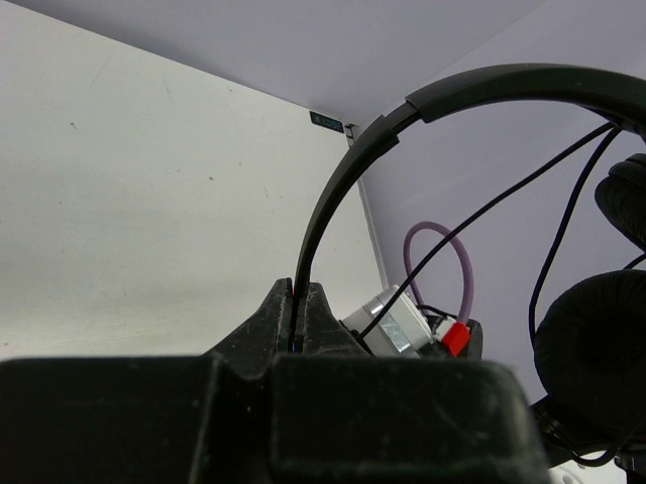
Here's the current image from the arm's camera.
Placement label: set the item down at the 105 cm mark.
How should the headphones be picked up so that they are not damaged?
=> Gently, by the headband
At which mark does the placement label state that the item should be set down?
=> The 105 cm mark
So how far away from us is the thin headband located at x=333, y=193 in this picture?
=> About 11.2 centimeters
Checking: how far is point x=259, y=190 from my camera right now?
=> About 72.3 centimeters
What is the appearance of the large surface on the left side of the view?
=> Plain, off-white, with small dark specks
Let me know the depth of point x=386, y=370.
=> About 3.4 centimeters
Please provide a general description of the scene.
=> A pair of black over-ear headphones with thin black cables appears on the right, in front of pale, plain surfaces. Near the centre are a white or silvery object with a red part and a looped purple tube or cord. Dark gripper fingers occupy the bottom of the view.
